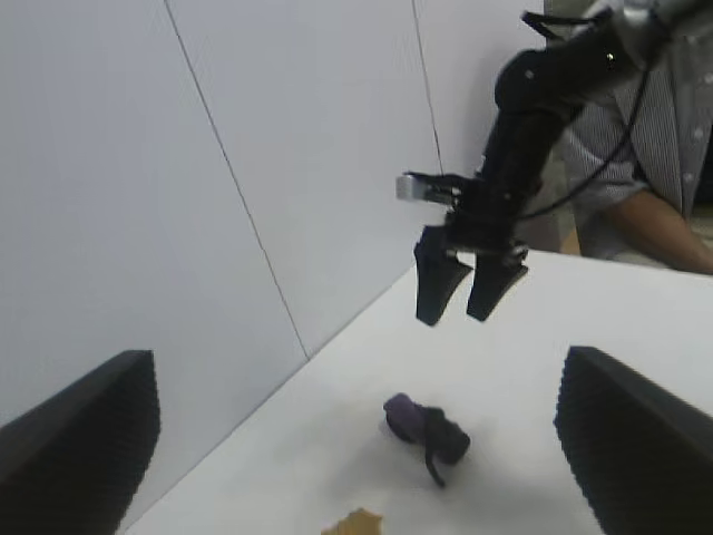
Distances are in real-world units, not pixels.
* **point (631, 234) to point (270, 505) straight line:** 735 mm
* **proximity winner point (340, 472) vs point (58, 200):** point (58, 200)
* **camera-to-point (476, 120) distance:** 1052 mm
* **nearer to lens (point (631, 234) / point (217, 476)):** point (217, 476)
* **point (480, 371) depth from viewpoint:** 703 mm
